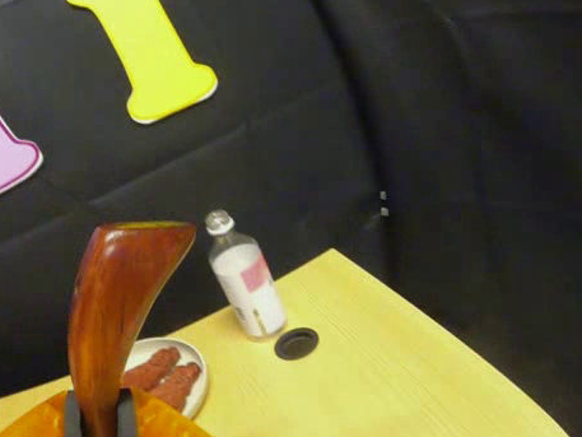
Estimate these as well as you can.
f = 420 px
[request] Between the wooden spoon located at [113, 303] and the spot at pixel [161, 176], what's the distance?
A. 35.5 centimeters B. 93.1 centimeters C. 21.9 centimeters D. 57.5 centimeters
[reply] D.
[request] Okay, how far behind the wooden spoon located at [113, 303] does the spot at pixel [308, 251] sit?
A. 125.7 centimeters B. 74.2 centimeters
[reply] B.
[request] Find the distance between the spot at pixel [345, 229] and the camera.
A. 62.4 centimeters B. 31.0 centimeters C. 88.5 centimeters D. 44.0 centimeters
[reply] C.
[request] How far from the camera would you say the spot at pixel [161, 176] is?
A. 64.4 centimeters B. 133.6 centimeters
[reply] A.
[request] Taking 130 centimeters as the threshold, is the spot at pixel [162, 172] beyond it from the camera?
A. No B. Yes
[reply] A.
